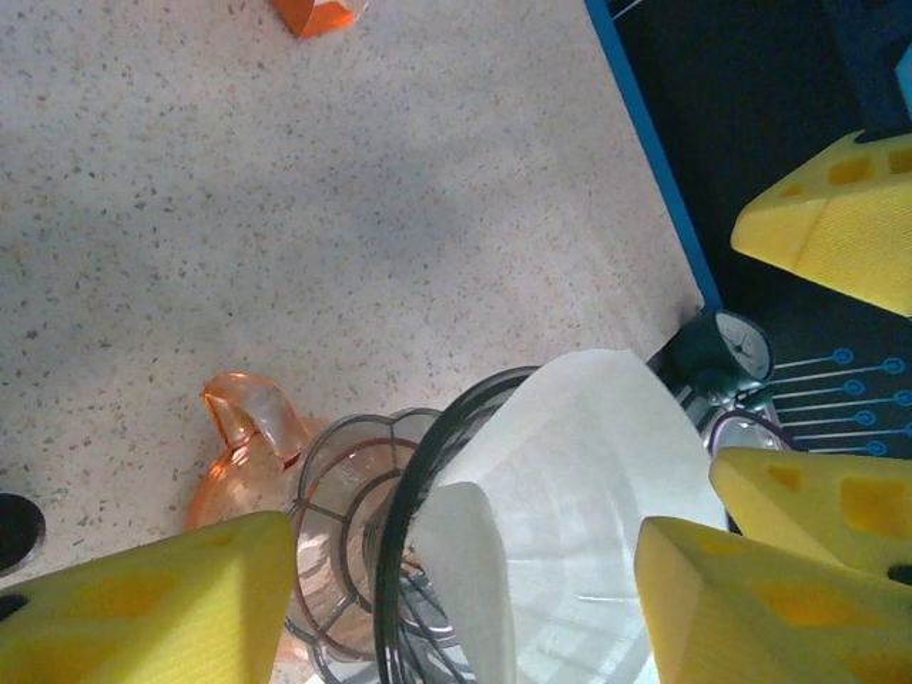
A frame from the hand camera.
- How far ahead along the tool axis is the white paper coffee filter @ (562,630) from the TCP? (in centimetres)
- 2.0 centimetres
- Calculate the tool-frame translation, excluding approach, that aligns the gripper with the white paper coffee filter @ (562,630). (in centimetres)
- right: 2.4 centimetres, down: 4.9 centimetres
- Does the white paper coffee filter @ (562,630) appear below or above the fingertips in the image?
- below
